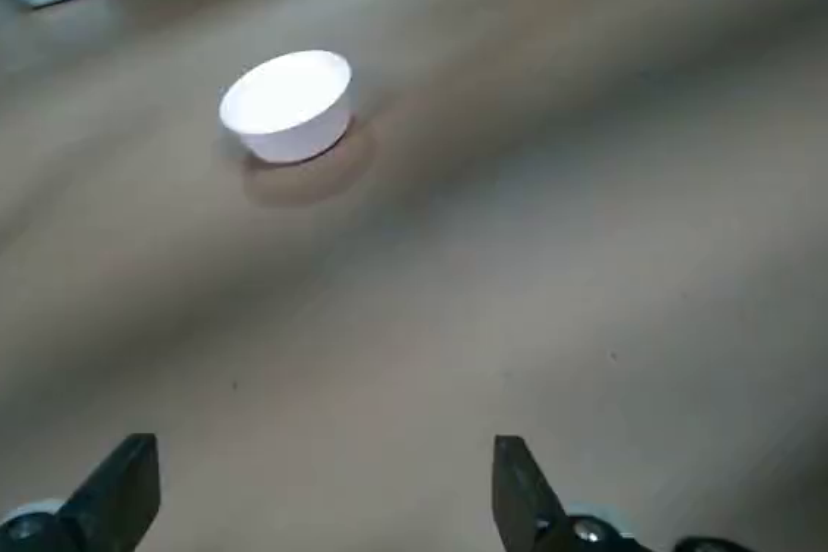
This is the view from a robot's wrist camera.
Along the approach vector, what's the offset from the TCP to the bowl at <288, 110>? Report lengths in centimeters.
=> about 37.1cm
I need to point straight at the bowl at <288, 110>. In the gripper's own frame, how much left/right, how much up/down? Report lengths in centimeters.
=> left by 6.3cm, then up by 13.7cm
